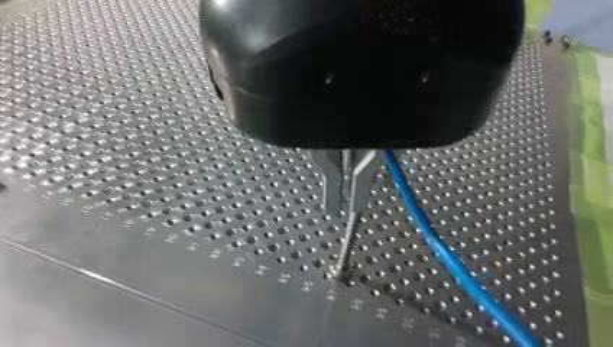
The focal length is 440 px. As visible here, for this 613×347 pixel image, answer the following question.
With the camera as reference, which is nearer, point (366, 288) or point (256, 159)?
point (366, 288)

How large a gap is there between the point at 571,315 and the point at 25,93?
57.6cm

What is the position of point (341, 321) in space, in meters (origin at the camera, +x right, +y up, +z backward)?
(0.022, -0.099, -0.323)

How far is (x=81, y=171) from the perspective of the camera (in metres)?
0.41

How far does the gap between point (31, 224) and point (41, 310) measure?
0.280ft

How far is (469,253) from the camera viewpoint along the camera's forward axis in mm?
384

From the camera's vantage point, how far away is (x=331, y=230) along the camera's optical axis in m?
0.39

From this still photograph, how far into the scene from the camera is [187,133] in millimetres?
464

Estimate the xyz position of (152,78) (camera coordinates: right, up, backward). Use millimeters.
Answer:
(-192, 131, -533)

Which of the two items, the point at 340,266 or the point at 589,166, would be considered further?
the point at 589,166

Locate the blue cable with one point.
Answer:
[434, 245]

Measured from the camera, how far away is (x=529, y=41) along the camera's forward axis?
29.12 inches

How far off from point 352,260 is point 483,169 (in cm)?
20.1

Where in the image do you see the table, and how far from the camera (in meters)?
(145, 145), 0.443 meters

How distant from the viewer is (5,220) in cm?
35.6

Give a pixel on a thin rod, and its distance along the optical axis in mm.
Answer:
(346, 242), 329 mm

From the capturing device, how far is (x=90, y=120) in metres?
0.46

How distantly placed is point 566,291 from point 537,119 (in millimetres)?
268

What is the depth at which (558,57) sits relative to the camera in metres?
0.70
